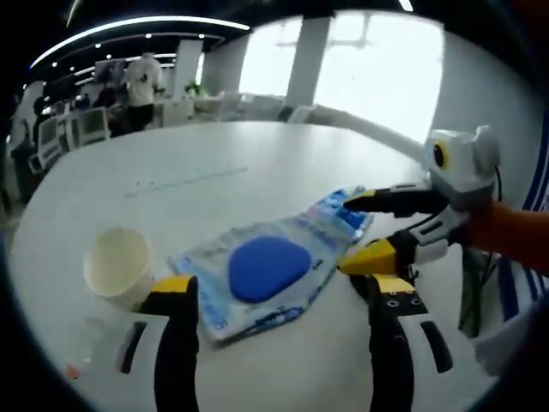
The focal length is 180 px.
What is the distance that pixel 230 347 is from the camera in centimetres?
12.4

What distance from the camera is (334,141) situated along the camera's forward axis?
97.2 cm

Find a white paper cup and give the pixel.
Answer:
(117, 266)

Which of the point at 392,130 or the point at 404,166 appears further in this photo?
the point at 392,130

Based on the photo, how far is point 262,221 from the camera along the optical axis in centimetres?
28.8

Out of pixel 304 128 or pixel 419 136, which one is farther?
pixel 419 136

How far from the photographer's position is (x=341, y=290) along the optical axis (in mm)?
202

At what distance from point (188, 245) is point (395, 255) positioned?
0.234m

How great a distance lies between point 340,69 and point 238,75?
9.407 ft

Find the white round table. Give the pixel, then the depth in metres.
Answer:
(257, 162), 0.486 metres

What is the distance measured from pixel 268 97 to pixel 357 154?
6.048 ft

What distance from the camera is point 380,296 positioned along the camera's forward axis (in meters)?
0.077

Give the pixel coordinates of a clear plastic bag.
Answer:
[261, 275]

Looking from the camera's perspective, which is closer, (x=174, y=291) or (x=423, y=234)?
(x=174, y=291)

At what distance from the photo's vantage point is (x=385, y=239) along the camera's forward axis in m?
0.133

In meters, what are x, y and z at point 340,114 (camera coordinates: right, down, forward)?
(0.834, -1.234, 2.297)

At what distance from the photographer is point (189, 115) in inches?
96.81

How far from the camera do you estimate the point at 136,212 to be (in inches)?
9.33

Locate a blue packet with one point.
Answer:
(347, 210)

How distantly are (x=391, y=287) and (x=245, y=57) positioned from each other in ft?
16.342

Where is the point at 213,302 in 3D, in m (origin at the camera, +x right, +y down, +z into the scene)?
(-0.066, 0.098, 0.147)
